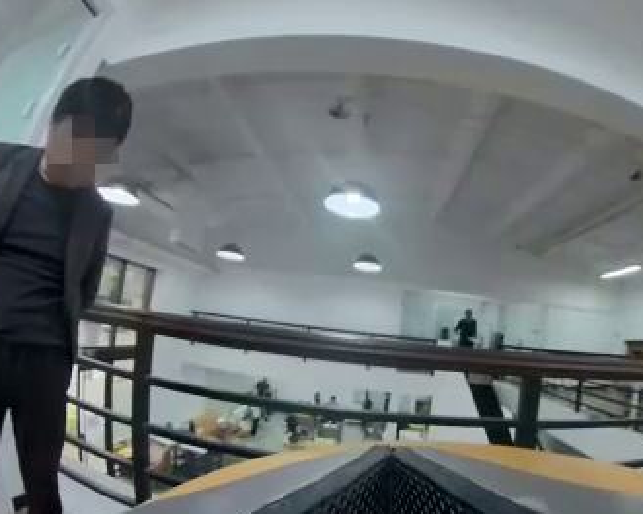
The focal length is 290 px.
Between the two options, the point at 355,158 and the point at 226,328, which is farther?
the point at 355,158

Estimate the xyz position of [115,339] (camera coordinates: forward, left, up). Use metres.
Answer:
(5.010, 3.878, -1.384)

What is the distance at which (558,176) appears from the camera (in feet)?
10.510

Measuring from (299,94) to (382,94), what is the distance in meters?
0.894

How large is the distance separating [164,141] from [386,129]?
2998 mm

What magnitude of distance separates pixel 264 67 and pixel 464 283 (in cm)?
515.9

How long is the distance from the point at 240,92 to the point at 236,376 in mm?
5380

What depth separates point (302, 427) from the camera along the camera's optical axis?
6121 millimetres

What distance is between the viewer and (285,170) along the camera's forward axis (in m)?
4.581

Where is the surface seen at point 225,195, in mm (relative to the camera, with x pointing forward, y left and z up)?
(5468, 1762, 1130)

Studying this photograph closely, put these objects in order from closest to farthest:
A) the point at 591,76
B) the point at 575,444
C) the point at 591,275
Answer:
1. the point at 591,76
2. the point at 575,444
3. the point at 591,275

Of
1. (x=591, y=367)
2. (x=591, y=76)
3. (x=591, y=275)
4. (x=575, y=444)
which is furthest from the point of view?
(x=591, y=275)

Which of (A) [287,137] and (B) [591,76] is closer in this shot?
(B) [591,76]

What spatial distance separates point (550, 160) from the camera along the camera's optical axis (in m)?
3.065

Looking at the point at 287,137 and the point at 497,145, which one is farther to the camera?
the point at 287,137

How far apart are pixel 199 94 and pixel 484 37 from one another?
3.141 m

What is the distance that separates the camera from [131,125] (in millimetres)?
3655

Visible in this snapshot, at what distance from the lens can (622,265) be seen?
13.872ft

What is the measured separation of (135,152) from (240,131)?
1.790 metres

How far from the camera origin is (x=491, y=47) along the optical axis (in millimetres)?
956

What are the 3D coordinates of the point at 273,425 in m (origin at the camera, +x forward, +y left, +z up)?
(6.260, 1.246, -3.864)

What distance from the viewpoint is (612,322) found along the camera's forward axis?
4.215m

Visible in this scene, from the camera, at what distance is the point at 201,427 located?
19.055 ft
